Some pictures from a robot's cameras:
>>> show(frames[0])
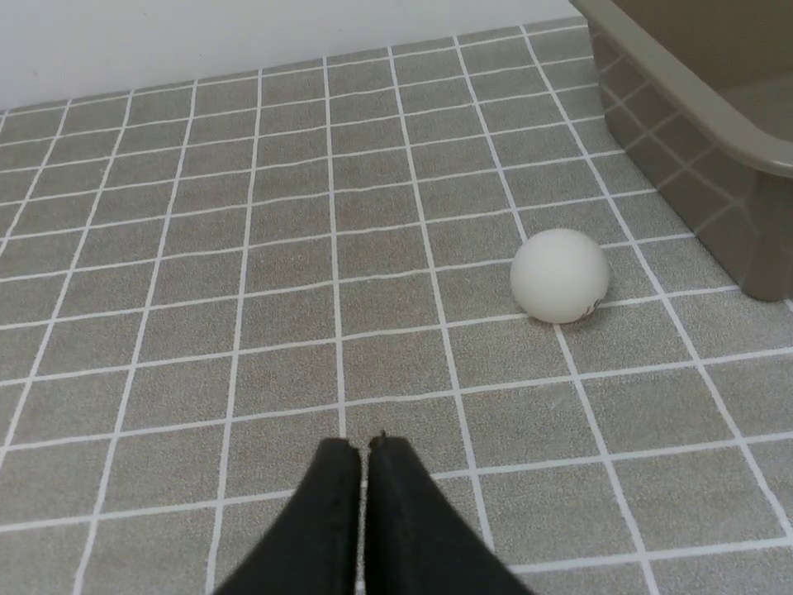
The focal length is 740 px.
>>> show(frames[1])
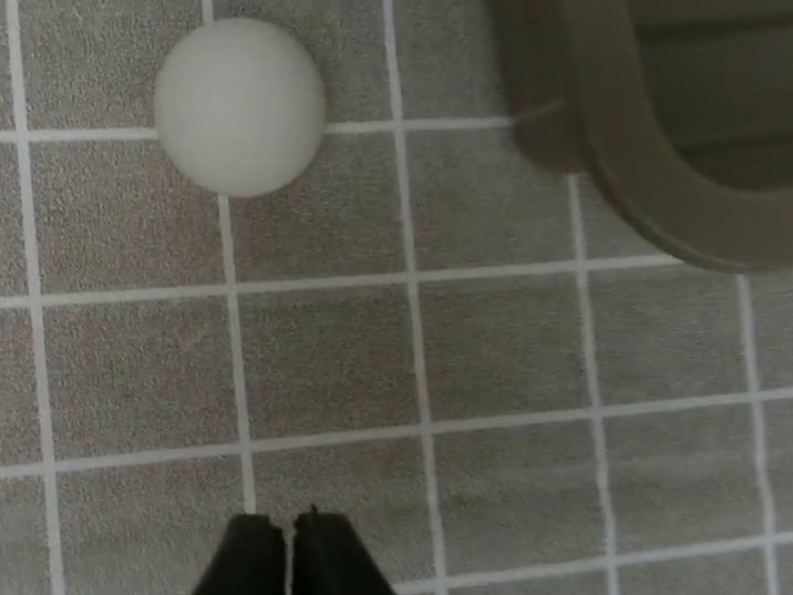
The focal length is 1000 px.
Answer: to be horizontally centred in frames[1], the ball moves right.
